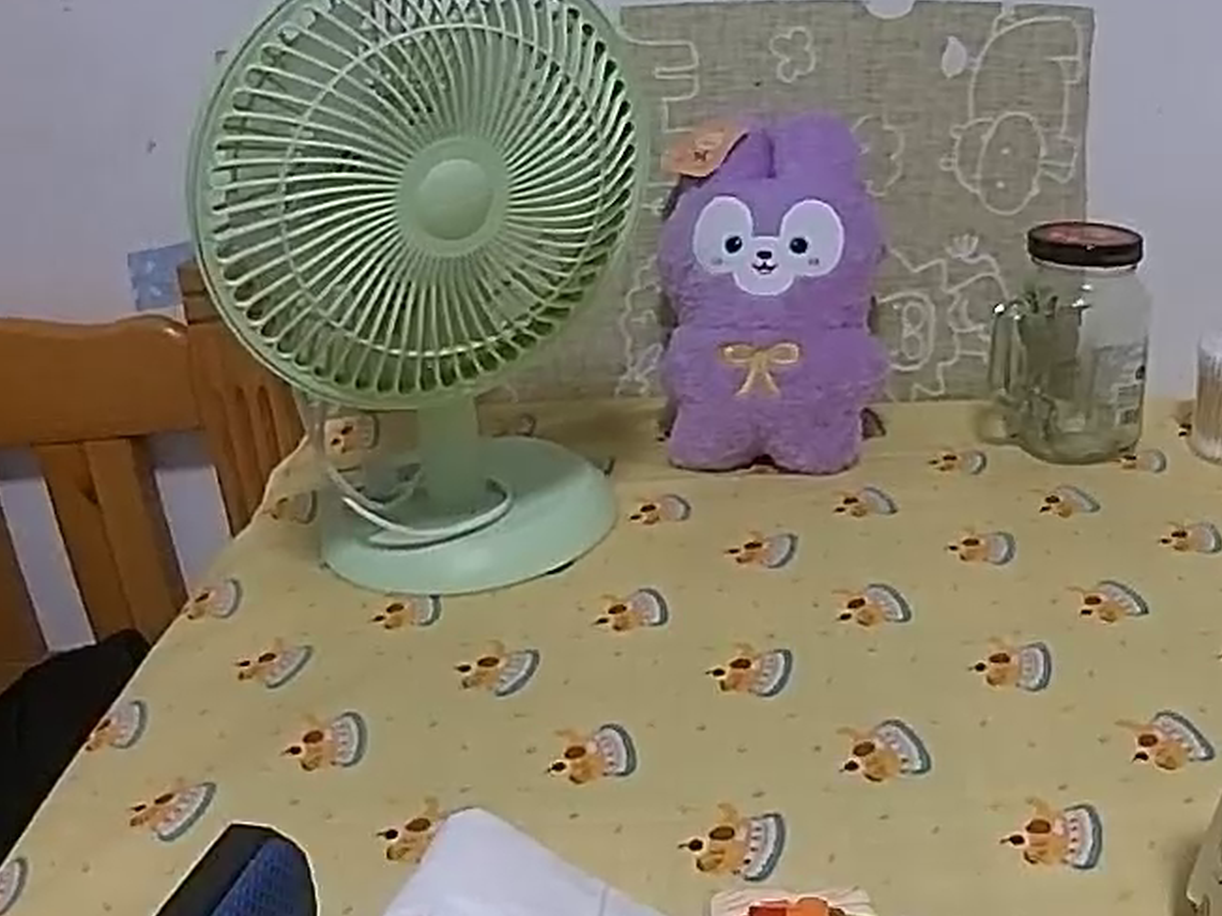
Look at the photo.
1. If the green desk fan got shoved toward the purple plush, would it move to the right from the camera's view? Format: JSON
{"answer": "yes"}
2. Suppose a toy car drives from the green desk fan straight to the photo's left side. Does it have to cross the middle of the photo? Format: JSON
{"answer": "no"}
